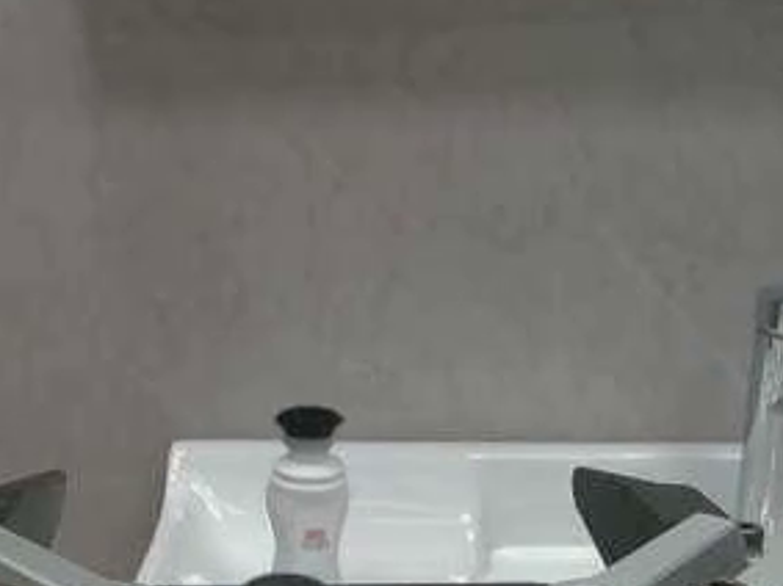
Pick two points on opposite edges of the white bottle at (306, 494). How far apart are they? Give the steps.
Actual size ≈ 4.1 cm
Edges: (266, 494), (347, 494)
Size in pixels = 347 - 266 = 81 px
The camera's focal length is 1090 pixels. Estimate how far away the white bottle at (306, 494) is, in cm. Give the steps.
Depth = focal length · actual size / size in pixels = 1090 · 4.1 / 81 = 55.2 cm
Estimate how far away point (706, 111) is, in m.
0.726
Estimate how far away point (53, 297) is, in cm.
78.0
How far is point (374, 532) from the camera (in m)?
0.724
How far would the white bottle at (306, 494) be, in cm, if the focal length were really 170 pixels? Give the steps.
Depth = focal length · actual size / size in pixels = 170 · 4.1 / 81 = 8.6 cm
